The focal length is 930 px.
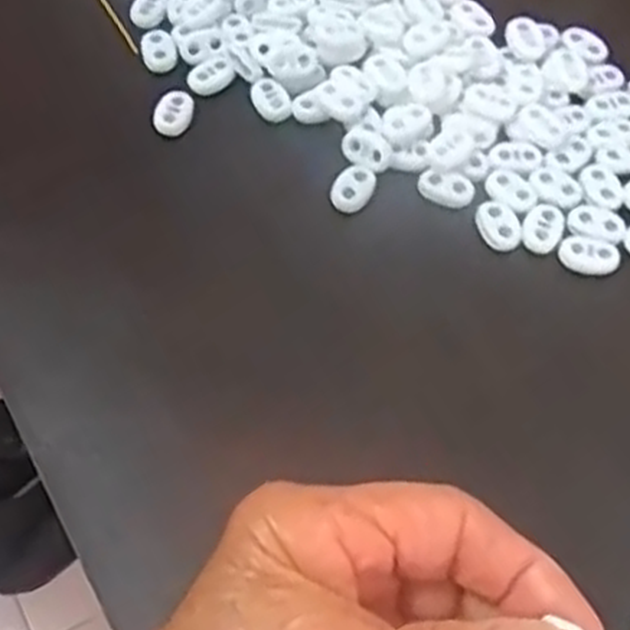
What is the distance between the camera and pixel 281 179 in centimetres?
38.9

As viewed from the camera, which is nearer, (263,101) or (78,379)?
(78,379)

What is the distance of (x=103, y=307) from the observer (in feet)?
1.193

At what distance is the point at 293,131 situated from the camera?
1.328 ft

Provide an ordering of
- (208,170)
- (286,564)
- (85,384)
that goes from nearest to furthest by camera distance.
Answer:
(286,564), (85,384), (208,170)

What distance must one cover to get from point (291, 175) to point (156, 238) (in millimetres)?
63

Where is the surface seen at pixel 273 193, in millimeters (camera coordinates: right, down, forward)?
(-18, -50, 386)

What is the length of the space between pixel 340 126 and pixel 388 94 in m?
0.026

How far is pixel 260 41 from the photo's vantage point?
1.366 feet

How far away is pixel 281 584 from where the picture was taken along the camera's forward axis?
207 mm

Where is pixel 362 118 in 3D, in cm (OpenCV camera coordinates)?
(2.0, -8.3, 40.1)

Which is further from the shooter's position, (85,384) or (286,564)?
(85,384)

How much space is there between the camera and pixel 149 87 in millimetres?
411

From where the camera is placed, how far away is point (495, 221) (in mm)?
384

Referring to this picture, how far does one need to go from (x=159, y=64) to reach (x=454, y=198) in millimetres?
144

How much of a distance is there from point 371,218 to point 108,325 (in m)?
0.115

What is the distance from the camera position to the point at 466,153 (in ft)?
1.296

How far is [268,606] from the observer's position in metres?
0.203

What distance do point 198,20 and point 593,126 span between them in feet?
0.588

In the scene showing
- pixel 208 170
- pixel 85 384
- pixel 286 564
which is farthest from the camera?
pixel 208 170

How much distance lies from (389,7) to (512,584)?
0.290 meters

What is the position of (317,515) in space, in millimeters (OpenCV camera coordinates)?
(0, 46, 216)

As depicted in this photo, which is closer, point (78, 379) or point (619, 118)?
point (78, 379)
